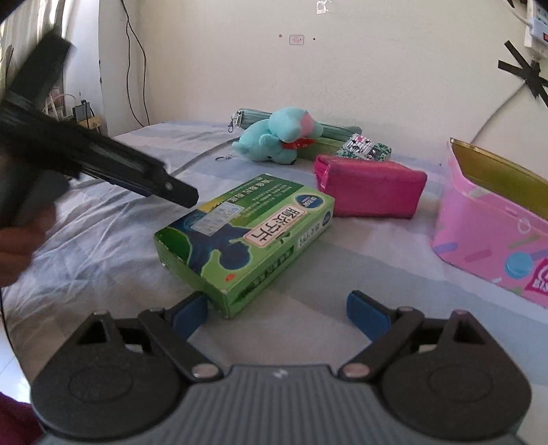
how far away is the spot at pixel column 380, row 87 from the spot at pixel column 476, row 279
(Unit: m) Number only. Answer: 0.41
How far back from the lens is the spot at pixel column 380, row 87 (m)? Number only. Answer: 0.41
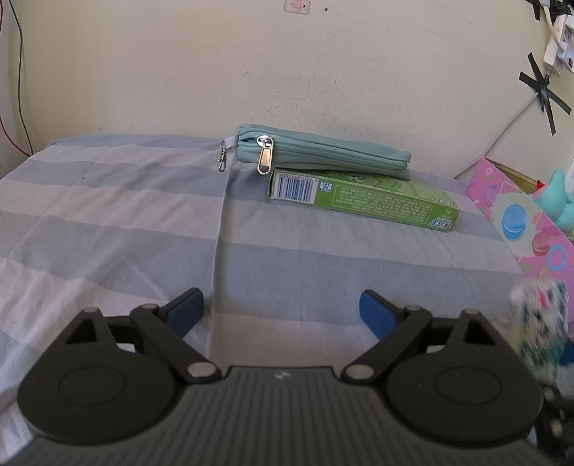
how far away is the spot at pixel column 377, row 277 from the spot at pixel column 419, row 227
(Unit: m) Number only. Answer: 0.10
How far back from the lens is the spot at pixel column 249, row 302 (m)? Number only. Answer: 0.16
